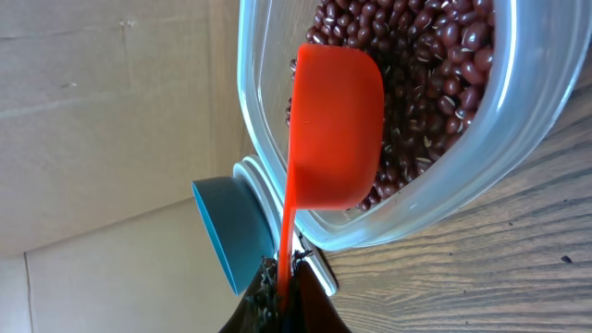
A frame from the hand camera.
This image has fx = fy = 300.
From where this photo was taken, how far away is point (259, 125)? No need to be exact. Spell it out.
nineteen centimetres
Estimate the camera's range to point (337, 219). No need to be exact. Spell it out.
sixteen centimetres
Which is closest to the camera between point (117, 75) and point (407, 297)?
point (407, 297)
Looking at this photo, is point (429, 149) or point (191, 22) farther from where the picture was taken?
point (191, 22)
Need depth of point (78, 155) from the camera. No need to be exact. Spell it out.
sixty-four centimetres
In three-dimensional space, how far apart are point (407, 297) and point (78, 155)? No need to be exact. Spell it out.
seventy centimetres
